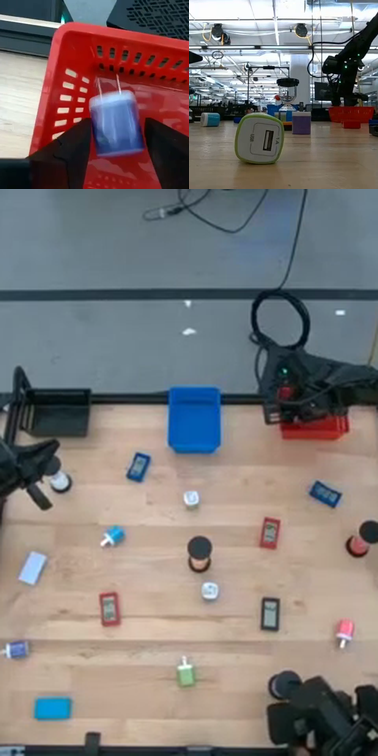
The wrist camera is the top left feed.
What left/right and up/down correction puts the blue plug-in charger at pixel (116, 123) dead ahead of the jaws in metres?
It needs 0.001 metres left and 0.007 metres up.
What is the depth value of the blue plug-in charger at pixel (116, 123) in metres?
Roughly 0.097 metres.
